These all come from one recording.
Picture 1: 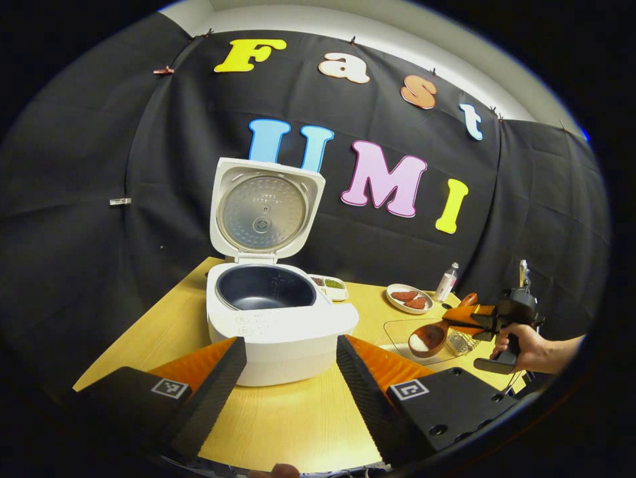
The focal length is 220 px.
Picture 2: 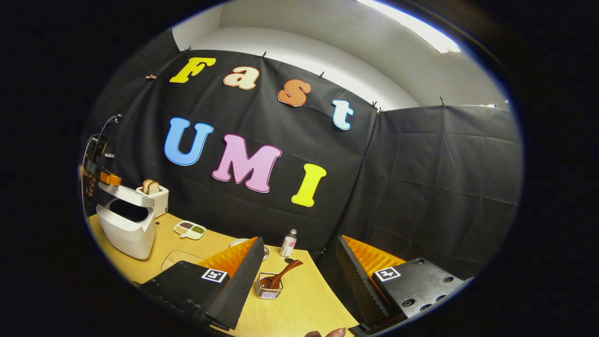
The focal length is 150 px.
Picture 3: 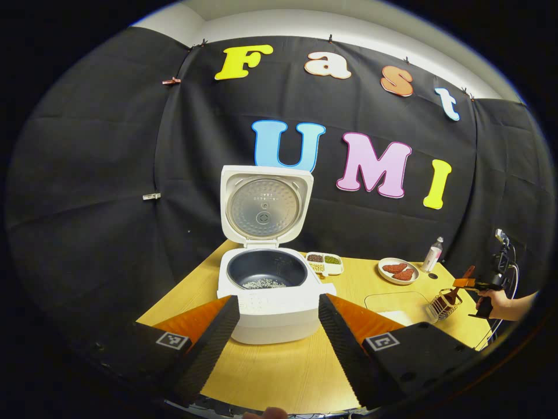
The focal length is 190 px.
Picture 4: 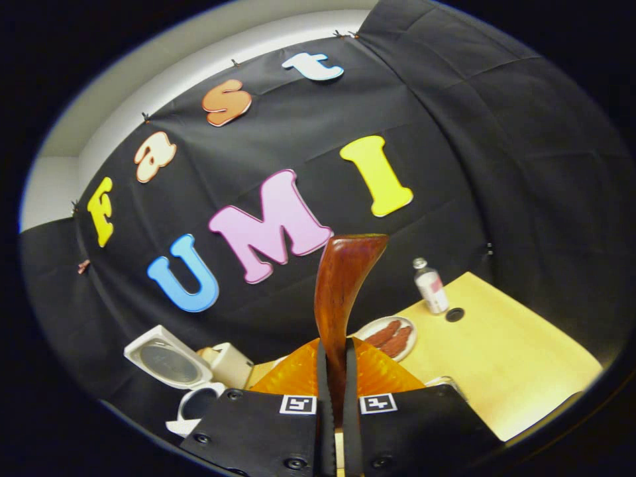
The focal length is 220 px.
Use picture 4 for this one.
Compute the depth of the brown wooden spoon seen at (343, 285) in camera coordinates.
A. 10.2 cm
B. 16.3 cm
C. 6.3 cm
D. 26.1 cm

A. 10.2 cm

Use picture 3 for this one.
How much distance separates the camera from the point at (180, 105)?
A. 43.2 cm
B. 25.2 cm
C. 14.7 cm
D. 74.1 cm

D. 74.1 cm

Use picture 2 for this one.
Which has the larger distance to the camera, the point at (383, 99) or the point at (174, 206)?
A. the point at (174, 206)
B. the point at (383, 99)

B. the point at (383, 99)

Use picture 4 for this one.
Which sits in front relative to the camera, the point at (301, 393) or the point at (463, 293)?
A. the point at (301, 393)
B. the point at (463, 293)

A. the point at (301, 393)

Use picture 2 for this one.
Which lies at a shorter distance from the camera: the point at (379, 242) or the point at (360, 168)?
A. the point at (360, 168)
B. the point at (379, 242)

B. the point at (379, 242)

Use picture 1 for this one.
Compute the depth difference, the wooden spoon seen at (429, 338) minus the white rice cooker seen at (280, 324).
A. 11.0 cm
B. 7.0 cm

A. 11.0 cm

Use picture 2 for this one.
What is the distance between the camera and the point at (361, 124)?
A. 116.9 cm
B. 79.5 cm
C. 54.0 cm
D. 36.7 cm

A. 116.9 cm

